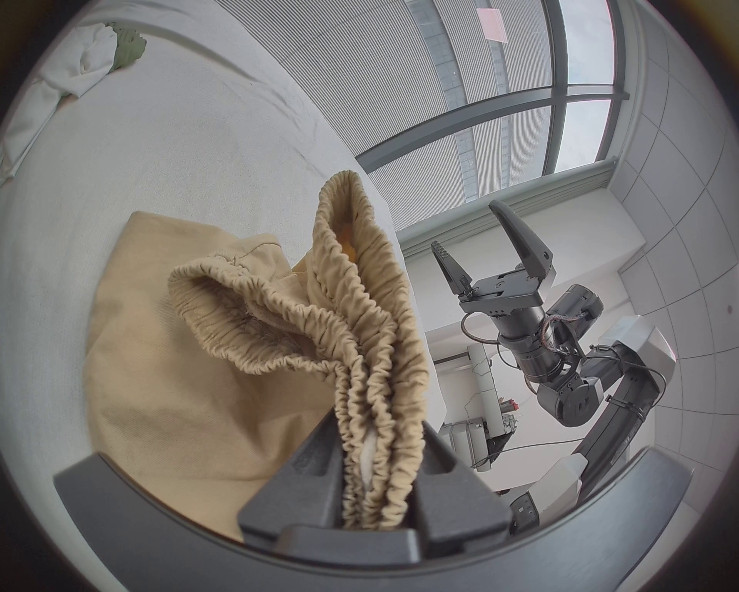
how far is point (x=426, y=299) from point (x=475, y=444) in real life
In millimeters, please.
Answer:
Roughly 1551 mm
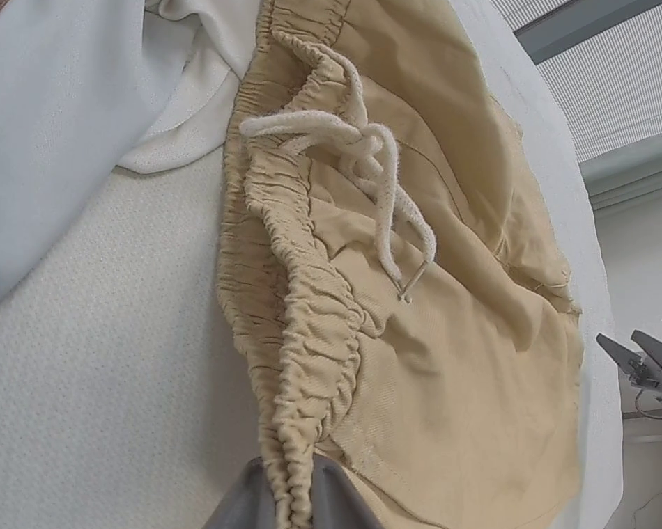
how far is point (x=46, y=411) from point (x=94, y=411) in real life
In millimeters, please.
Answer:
Roughly 13 mm
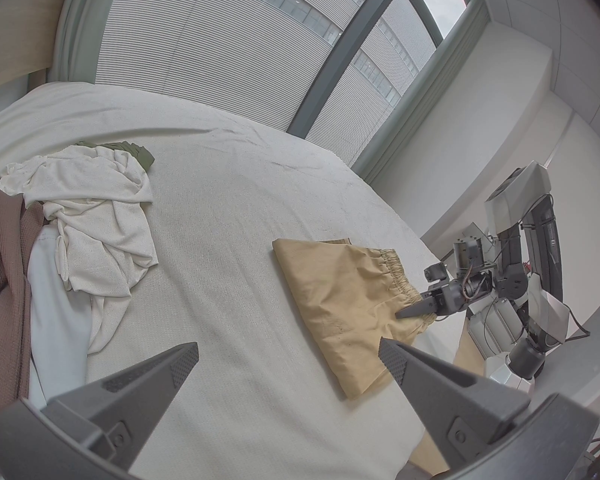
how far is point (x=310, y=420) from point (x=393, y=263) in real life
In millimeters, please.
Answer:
Roughly 320 mm
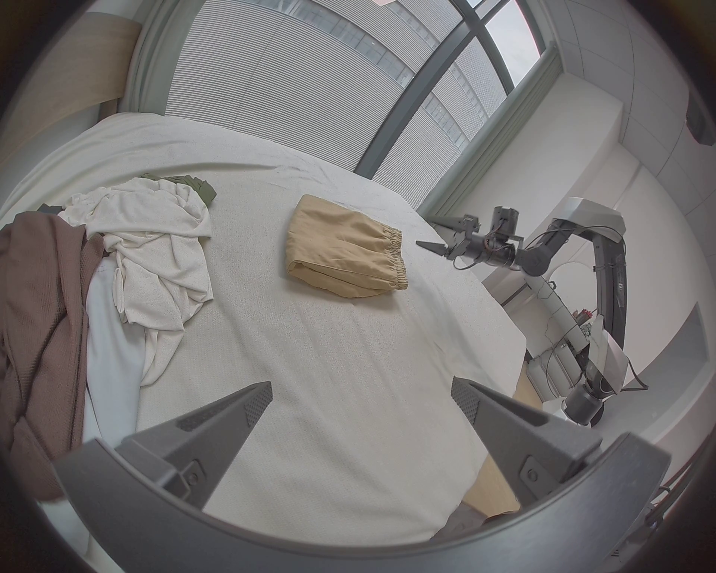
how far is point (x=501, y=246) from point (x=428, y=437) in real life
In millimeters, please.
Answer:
Roughly 393 mm
